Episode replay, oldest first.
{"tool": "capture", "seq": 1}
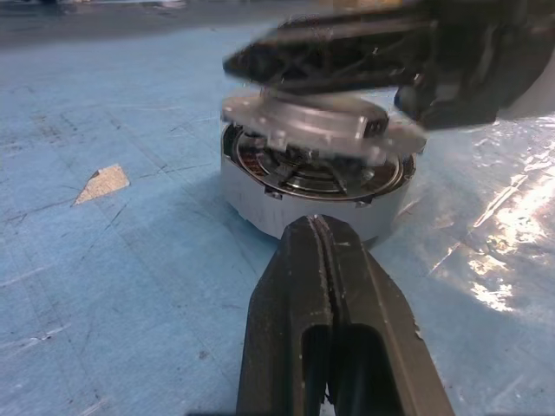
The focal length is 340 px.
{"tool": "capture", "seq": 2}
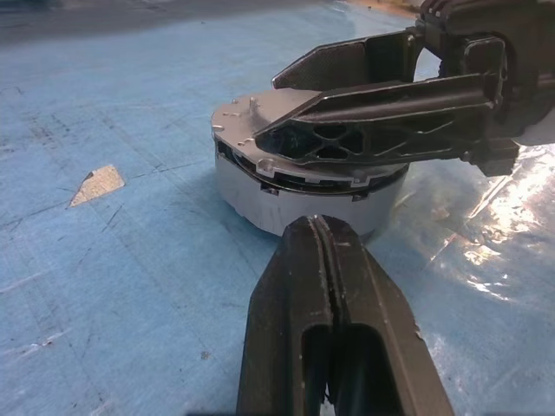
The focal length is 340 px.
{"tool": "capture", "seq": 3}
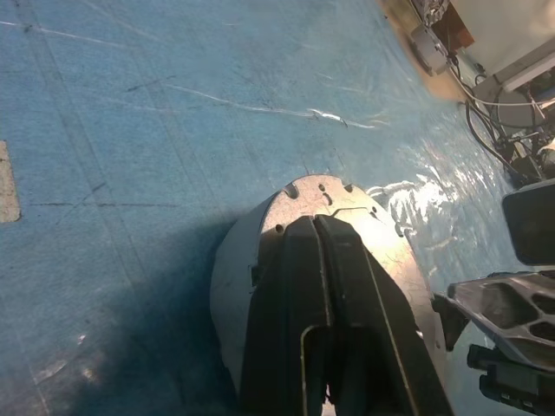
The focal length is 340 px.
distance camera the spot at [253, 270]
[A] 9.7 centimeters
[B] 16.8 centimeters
[A]
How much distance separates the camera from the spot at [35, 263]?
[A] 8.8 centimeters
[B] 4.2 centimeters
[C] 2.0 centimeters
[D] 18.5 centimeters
[A]
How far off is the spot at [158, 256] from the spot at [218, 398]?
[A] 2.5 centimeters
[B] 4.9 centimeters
[B]
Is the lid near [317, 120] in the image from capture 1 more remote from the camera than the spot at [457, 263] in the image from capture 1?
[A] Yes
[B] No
[B]
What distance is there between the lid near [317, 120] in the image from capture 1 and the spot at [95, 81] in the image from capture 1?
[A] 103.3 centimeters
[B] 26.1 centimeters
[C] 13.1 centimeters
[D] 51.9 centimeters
[B]
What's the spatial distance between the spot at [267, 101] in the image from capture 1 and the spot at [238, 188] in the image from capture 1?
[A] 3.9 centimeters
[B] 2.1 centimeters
[A]
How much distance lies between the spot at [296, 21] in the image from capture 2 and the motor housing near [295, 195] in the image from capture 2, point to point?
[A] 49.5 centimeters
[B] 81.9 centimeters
[A]
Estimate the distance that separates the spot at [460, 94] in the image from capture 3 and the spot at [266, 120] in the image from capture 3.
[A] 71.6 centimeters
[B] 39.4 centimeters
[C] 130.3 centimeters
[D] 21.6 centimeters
[A]
